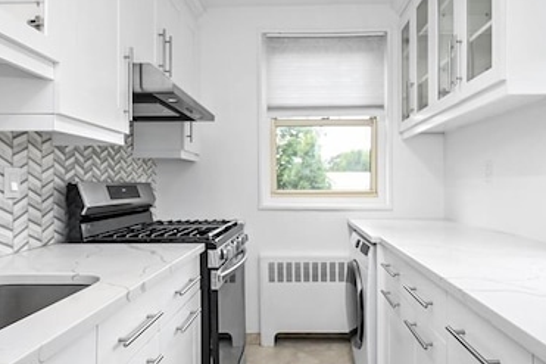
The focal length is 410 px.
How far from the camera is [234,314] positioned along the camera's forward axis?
85.2 inches

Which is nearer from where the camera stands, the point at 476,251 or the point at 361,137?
the point at 476,251

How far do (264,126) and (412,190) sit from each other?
125 cm

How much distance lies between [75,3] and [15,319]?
1006mm

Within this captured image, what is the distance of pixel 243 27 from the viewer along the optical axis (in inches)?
126

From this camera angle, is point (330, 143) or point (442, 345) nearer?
point (442, 345)

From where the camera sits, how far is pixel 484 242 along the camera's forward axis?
1726 millimetres

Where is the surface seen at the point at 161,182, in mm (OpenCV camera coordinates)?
(-859, 0, 3222)

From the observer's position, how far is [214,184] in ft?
10.5

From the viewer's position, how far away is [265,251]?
3.15m

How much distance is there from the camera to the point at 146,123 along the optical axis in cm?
263

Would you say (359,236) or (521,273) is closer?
(521,273)

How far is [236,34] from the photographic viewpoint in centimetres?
320

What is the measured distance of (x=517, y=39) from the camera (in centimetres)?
143

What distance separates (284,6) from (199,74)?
0.84 metres

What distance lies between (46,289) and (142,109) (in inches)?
49.7

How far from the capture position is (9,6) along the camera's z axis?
1.12m

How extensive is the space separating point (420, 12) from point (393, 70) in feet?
1.96

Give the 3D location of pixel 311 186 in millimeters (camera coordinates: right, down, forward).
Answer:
(316, 35, 3274)

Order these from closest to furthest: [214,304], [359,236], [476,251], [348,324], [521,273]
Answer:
[521,273] < [476,251] < [214,304] < [359,236] < [348,324]

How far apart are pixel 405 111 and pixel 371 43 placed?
0.65 m

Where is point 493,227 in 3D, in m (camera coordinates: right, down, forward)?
(1.22, 0.25, 2.19)

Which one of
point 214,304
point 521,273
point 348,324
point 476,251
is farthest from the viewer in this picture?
point 348,324
